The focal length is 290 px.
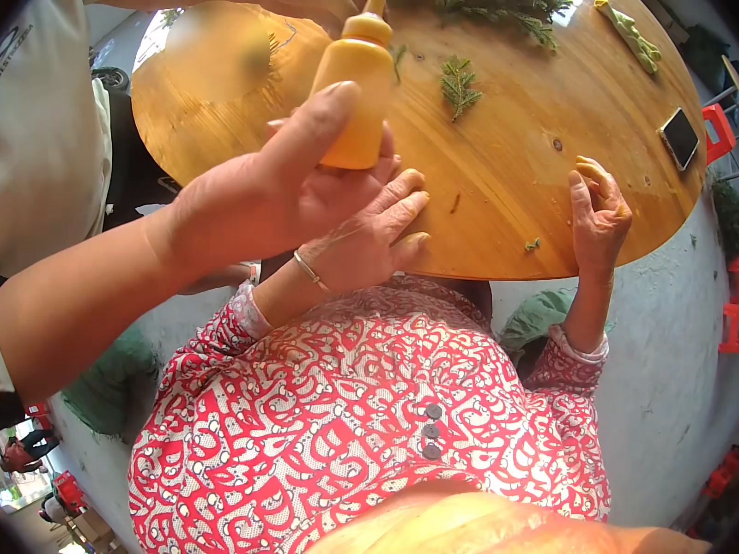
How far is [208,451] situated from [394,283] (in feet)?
1.347

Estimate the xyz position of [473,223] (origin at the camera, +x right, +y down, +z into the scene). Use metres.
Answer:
(0.105, -0.053, 0.269)

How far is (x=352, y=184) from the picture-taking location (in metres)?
0.186

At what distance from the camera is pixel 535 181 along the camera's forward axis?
0.851ft

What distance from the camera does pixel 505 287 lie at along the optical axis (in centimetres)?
101.7

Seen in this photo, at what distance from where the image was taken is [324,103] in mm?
125

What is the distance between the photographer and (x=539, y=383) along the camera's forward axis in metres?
0.312

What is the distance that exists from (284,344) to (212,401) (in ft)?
0.285

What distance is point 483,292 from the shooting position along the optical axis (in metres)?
0.497

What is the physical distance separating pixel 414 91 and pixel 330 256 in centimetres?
21.3

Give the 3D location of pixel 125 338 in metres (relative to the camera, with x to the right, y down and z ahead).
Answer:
(-1.219, 0.309, 1.007)

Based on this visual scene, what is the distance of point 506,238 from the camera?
26.6 centimetres

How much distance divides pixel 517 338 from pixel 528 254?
0.471 metres

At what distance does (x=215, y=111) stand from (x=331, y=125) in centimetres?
29.7

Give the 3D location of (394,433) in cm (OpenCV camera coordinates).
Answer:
(1.8, 10.8, 17.5)

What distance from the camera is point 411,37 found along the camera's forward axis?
10.49 inches

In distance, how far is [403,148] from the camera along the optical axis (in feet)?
0.906
